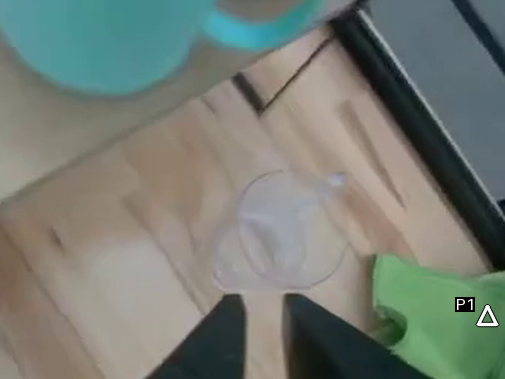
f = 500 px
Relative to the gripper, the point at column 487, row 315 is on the right.
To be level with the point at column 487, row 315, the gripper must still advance twenty-five centimetres.
